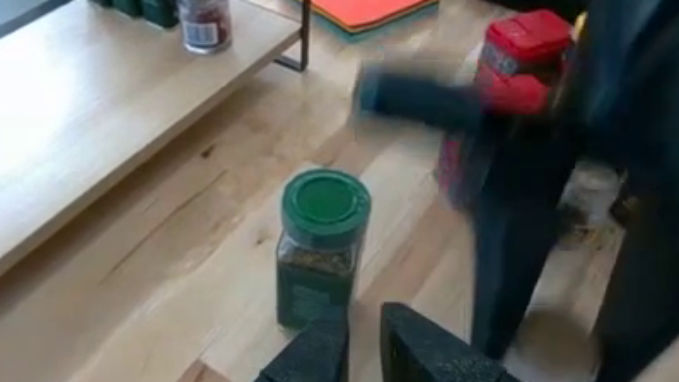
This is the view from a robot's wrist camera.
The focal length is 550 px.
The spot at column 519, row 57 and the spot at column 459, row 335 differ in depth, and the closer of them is the spot at column 459, row 335.
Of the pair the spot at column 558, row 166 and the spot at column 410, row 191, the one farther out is the spot at column 410, row 191.
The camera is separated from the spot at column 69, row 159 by 36.9cm.
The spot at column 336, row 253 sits 27.7cm from the camera.
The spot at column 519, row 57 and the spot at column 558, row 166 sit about 28.6cm from each other.
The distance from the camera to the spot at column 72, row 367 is 31.2cm.
